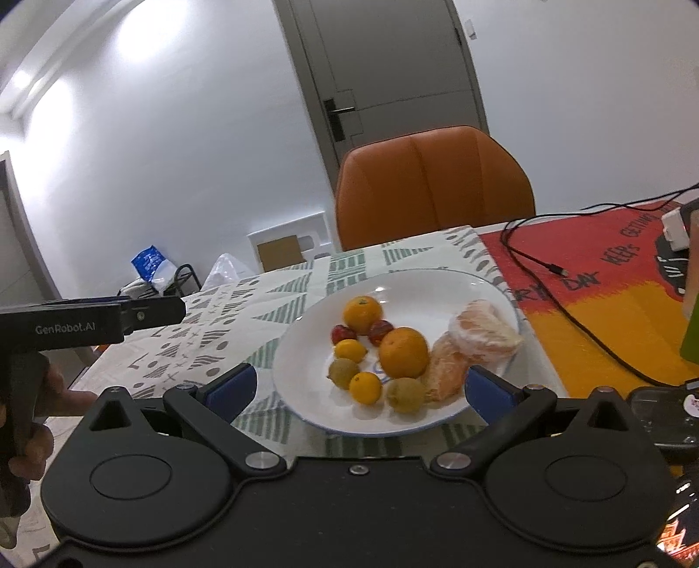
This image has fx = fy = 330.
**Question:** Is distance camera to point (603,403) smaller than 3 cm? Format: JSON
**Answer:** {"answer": false}

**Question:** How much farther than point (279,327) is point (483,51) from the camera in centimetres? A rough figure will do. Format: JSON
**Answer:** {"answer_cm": 75}

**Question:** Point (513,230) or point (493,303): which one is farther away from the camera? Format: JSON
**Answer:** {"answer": "point (513,230)"}

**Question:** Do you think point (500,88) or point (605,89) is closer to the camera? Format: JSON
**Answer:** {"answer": "point (605,89)"}

